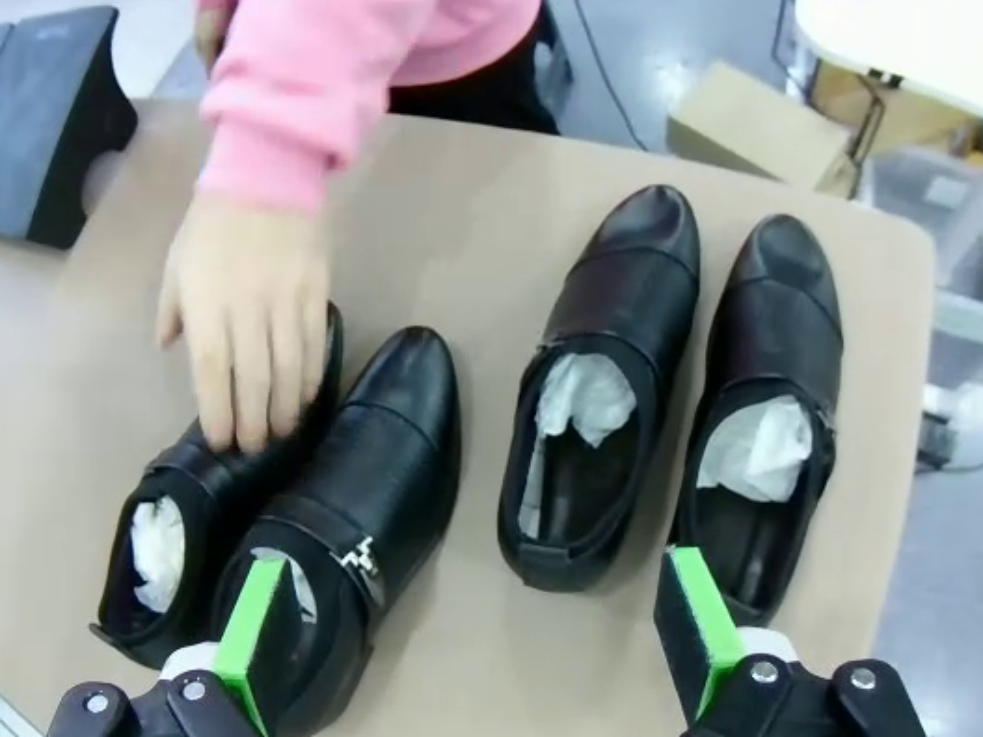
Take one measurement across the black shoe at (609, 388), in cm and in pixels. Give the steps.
True size ≈ 7.6 cm
Edge pixels: (529, 366), (667, 405)
Apparent size = √((667 - 529)² + (405 - 366)²) = 143 px
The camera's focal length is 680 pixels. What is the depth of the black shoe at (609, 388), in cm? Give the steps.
Depth = focal length · true size / apparent size = 680 · 7.6 / 143 = 36.1 cm
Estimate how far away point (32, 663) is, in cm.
44.5
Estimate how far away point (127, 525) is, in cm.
37.9
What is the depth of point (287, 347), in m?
0.38
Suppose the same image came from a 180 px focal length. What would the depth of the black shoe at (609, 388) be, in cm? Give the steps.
Depth = focal length · true size / apparent size = 180 · 7.6 / 143 = 9.6 cm
